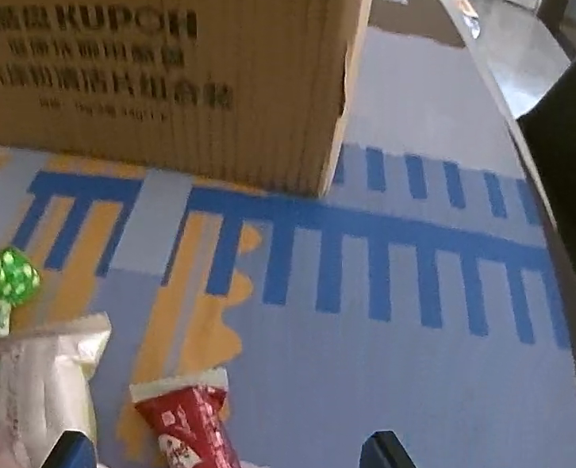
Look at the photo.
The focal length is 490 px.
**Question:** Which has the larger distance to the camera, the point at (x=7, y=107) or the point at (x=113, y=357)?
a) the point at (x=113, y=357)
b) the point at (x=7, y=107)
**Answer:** b

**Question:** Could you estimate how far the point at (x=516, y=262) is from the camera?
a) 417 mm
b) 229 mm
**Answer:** b

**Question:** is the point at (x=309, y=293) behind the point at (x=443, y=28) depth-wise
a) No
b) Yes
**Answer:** a

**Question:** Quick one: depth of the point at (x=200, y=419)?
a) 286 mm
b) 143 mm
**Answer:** b

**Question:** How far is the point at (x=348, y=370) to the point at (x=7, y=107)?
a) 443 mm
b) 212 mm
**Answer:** b

